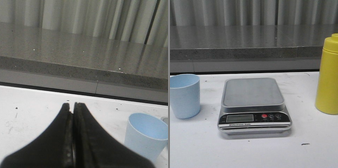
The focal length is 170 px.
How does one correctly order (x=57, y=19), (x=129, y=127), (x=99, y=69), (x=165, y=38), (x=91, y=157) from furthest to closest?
(x=165, y=38) > (x=57, y=19) > (x=99, y=69) > (x=129, y=127) > (x=91, y=157)

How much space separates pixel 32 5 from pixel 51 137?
3.597 feet

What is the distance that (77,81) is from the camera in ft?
1.78

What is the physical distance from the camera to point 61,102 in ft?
1.64

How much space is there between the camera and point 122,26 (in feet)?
3.64

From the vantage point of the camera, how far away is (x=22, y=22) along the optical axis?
41.60 inches

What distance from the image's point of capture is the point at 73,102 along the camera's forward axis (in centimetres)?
50.9

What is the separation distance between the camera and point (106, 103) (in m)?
0.54

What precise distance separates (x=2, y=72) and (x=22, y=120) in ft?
0.64

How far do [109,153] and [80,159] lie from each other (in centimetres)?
1.8

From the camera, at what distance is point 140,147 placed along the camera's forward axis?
310 millimetres

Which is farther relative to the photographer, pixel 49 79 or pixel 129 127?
pixel 49 79

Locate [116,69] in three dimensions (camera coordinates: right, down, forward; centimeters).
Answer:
(10.3, -4.6, 55.2)

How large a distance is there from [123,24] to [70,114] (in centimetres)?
110.3

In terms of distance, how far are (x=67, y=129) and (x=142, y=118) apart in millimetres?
307

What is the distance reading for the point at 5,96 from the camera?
47.5 cm

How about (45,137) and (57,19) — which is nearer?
(45,137)

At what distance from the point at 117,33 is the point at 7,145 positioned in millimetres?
991

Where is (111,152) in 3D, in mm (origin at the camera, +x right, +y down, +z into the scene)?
(10, 25, 66)

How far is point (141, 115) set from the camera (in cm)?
36.1

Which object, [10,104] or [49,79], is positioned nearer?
[10,104]

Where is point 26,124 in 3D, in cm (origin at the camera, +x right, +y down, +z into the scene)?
(-12.9, 9.2, 38.7)

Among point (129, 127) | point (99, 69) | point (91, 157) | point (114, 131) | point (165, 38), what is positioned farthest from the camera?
point (165, 38)
